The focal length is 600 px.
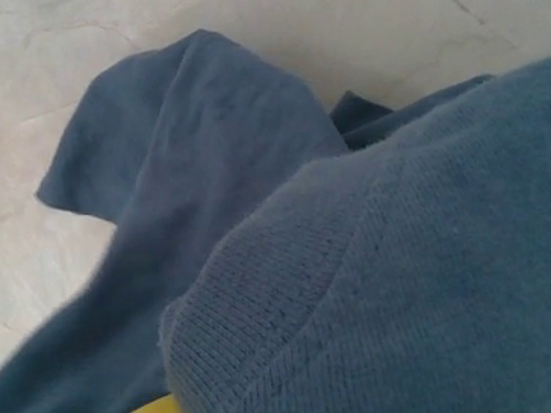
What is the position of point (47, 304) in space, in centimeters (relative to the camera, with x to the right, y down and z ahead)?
(-15.4, 6.7, 38.8)

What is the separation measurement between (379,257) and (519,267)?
0.020 metres

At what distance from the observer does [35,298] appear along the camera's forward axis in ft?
1.294

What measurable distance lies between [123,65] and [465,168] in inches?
8.71

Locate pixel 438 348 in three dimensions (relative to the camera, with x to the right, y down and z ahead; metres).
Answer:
(0.019, 0.017, 0.074)

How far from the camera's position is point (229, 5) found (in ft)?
0.916

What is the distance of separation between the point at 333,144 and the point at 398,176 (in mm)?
125

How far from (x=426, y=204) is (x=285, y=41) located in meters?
0.197

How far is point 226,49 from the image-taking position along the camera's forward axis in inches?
9.60

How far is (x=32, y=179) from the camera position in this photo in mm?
376

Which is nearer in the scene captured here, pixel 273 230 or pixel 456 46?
pixel 273 230

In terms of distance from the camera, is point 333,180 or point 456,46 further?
point 456,46

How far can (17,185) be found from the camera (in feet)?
1.266

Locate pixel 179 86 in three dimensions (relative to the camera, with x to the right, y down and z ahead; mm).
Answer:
(-41, -51, 252)

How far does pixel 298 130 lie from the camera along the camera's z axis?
8.77 inches

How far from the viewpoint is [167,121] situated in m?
0.255

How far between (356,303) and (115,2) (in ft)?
0.941

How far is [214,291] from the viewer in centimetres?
7.9

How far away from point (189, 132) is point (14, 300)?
0.240 m

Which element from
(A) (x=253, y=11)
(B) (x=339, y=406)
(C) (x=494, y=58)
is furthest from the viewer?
(A) (x=253, y=11)

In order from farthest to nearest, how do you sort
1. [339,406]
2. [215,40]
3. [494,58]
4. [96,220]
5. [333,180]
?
[96,220]
[215,40]
[494,58]
[333,180]
[339,406]

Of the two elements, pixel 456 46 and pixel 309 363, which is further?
pixel 456 46

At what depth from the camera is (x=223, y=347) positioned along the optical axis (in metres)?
0.073
